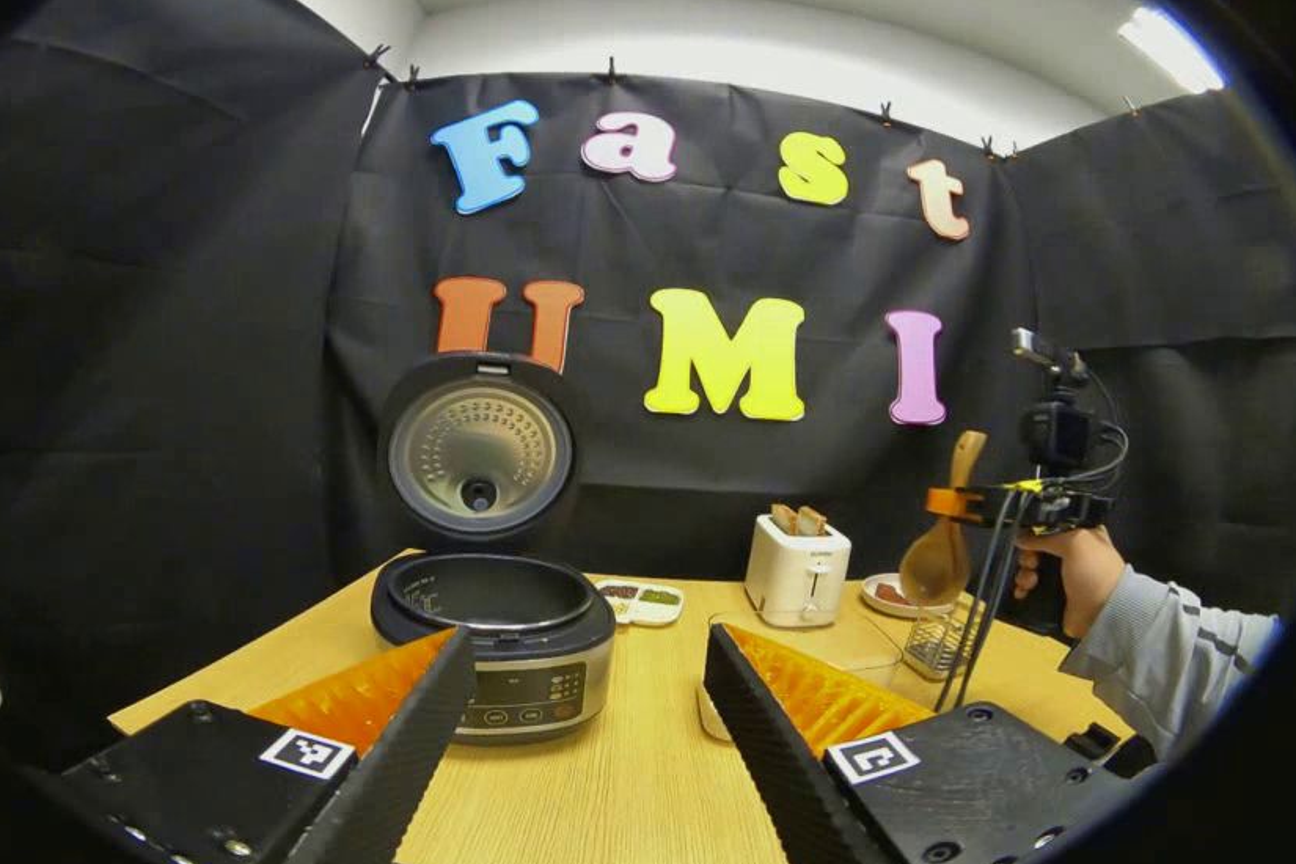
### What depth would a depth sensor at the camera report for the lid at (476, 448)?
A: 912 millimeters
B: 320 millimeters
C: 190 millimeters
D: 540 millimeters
D: 540 millimeters

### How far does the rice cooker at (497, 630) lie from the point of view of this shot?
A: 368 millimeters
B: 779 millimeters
A: 368 millimeters

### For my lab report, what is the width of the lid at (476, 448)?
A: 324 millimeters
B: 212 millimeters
B: 212 millimeters

